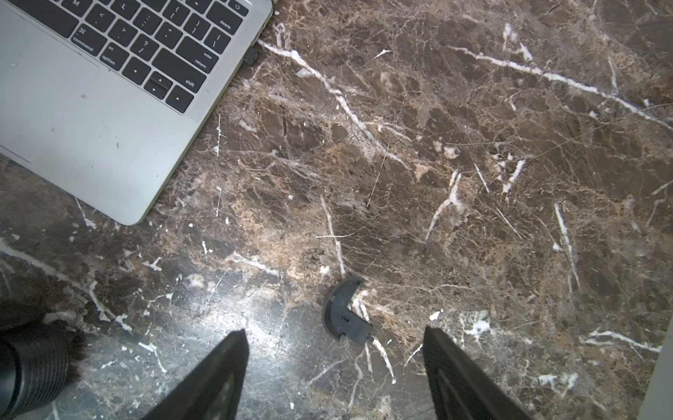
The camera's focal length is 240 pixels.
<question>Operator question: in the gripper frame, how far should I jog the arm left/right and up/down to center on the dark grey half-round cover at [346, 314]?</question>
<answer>0.8 cm right / 8.4 cm down</answer>
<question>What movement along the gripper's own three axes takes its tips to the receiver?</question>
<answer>7.3 cm left / 10.6 cm up / 16.7 cm forward</answer>
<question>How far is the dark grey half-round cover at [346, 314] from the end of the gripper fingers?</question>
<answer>12.0 cm</answer>
